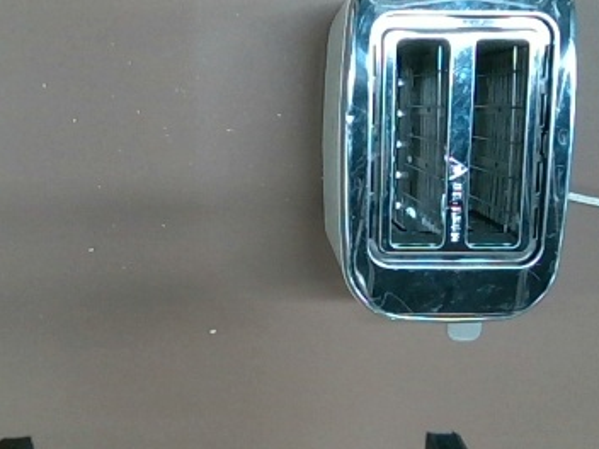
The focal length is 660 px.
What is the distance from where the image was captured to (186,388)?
25.56 inches

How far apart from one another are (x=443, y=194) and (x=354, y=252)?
73mm

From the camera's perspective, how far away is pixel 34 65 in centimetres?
59.2

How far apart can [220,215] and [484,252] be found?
0.866 ft

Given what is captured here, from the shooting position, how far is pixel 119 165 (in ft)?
2.002

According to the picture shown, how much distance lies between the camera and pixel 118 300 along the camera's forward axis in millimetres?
632

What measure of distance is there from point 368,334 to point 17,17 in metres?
0.442

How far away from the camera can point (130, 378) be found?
0.645 meters

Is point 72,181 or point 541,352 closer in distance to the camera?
point 72,181

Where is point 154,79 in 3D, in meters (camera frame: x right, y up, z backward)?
(-0.134, 0.134, -0.598)

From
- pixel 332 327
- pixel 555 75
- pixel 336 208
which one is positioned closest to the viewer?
pixel 555 75

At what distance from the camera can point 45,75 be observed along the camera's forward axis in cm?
59.4

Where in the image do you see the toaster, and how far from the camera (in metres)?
[455,136], 0.440 metres

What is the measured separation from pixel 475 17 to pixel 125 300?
0.407 meters

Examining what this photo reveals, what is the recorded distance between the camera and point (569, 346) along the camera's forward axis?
2.145ft

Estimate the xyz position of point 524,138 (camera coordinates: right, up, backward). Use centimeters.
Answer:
(15.1, 5.8, -44.7)

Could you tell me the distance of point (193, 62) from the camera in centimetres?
59.7
